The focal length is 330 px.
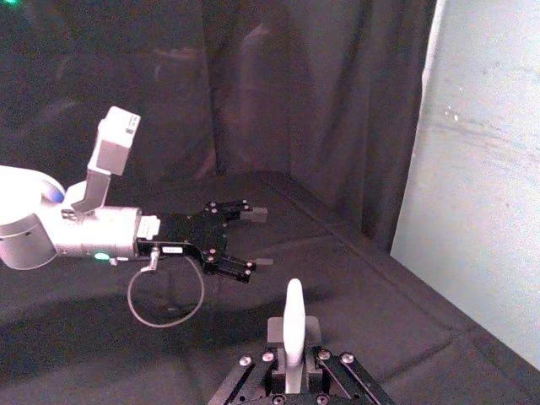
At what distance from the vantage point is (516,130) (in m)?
0.63

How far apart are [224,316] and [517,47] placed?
0.70 m

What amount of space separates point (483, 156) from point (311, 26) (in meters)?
0.47

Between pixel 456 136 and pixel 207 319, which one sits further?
pixel 456 136

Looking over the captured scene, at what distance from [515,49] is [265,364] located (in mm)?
751

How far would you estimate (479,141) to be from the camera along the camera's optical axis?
0.70 metres

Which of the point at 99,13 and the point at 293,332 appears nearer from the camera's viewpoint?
the point at 293,332

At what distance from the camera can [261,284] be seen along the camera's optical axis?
0.49 meters

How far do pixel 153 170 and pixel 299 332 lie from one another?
2.460ft

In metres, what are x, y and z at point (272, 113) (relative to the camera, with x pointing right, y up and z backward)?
(0.007, 0.225, -0.832)

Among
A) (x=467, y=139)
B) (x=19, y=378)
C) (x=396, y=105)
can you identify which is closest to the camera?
(x=19, y=378)

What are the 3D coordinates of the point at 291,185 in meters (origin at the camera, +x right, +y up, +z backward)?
(0.055, 0.045, -0.830)

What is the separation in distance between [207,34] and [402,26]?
0.43m

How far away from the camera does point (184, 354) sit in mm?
374

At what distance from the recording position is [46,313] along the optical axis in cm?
42.3

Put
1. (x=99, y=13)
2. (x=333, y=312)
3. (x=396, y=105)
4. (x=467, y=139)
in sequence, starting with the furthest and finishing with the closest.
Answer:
(x=396, y=105), (x=467, y=139), (x=99, y=13), (x=333, y=312)

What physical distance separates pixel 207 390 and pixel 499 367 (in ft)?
1.06

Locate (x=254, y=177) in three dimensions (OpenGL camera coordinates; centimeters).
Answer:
(-3.9, 6.7, -86.5)

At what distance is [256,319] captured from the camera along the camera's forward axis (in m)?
0.43

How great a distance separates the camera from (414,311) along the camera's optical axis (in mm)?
445

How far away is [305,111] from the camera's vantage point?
2.736 ft

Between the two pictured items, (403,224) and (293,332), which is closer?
(293,332)

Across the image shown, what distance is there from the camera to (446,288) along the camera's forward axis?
830 millimetres
